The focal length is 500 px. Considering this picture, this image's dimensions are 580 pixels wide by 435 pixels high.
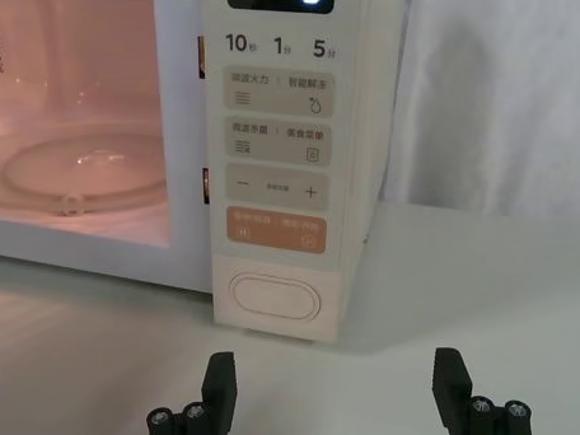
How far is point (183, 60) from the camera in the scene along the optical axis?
259mm

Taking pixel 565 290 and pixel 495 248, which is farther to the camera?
pixel 495 248

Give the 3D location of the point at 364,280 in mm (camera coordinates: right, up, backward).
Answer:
(60, -50, -403)

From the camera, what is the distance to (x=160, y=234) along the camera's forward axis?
355mm

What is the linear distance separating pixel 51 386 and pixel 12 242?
137mm

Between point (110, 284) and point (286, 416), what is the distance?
7.07 inches

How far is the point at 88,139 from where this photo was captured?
0.532 m

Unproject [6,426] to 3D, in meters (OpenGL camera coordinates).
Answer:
(-0.148, -0.110, -0.271)

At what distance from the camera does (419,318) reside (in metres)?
0.362

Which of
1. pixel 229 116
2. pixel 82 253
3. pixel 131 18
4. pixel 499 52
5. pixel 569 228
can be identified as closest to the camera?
pixel 229 116

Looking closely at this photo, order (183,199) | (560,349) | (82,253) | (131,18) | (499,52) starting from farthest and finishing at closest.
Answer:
(131,18)
(499,52)
(82,253)
(560,349)
(183,199)

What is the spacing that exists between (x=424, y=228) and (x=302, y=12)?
30.3cm

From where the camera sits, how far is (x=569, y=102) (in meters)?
0.533

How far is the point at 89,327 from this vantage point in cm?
34.2

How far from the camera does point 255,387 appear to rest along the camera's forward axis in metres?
0.300

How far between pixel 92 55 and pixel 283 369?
468 millimetres

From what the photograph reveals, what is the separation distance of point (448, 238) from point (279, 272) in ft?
0.758

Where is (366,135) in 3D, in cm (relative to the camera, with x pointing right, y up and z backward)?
(4.5, 4.8, -28.9)

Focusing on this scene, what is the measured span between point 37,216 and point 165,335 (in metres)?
0.139

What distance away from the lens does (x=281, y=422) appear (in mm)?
278

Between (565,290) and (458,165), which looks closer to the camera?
(565,290)

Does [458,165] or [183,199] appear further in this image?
[458,165]

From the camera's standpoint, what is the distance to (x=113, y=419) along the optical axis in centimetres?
27.7
